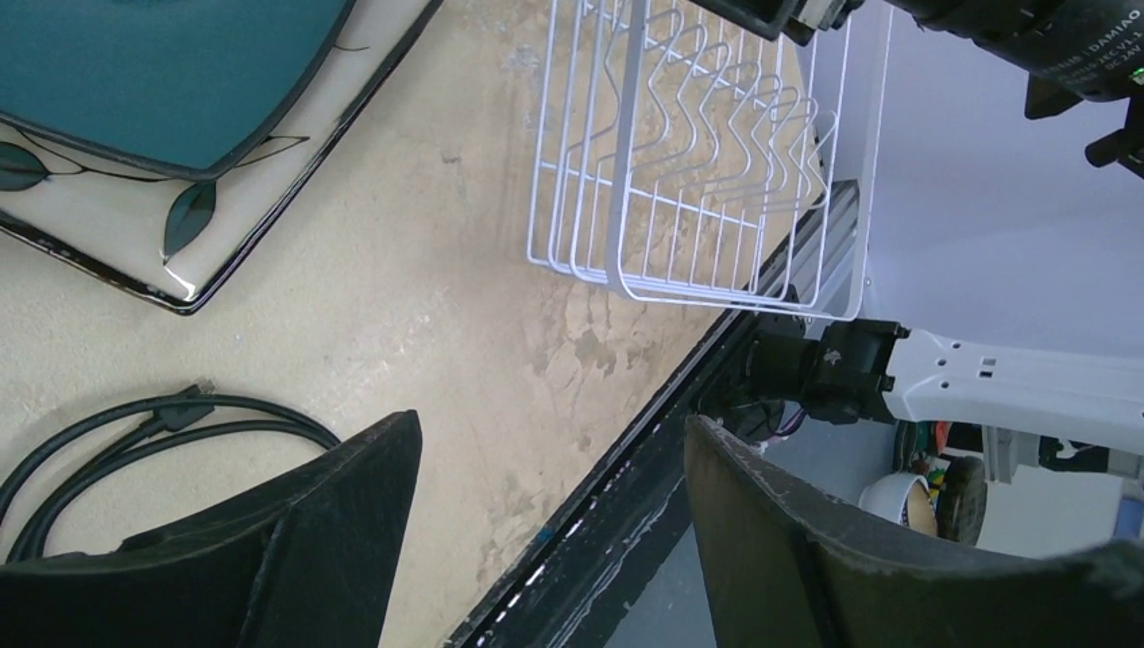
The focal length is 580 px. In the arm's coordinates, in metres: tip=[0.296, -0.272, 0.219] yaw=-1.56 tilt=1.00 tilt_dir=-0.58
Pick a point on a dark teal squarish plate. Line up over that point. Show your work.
Dark teal squarish plate: pixel (153, 81)
Where the gripper would land: (299, 350)
Error right in the image: about -0.066 m
Error up in the image: about 0.107 m
Image right, in the arm's axes = (cos(yaw), sin(yaw)) = (cos(-1.56), sin(-1.56)) = (0.011, -1.000)
Image up, in the arm's axes = (-sin(yaw), cos(yaw)) = (1.000, 0.011)
Move = error right * image right + error up * image up = -0.066 * (0.011, -1.000) + 0.107 * (1.000, 0.011) = (0.106, 0.067) m
New position = tip + move = (0.296, -0.272) + (0.106, 0.067) = (0.402, -0.205) m
Distance to move = sqrt(0.106^2 + 0.067^2) = 0.125 m
Already lined up (within 0.02 m)? 0.125 >= 0.02, so no
